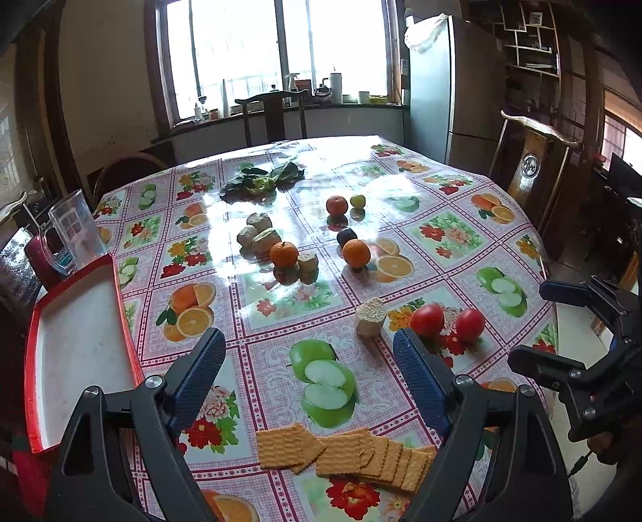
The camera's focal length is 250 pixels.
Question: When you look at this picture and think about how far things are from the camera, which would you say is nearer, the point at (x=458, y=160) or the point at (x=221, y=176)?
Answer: point at (x=221, y=176)

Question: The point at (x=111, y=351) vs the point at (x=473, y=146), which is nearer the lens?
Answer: point at (x=111, y=351)

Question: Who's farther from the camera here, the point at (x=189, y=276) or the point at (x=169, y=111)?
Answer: point at (x=169, y=111)

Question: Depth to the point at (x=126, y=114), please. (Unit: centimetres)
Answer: 113.9

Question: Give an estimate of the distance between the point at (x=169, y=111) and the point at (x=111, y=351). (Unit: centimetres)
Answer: 176.5

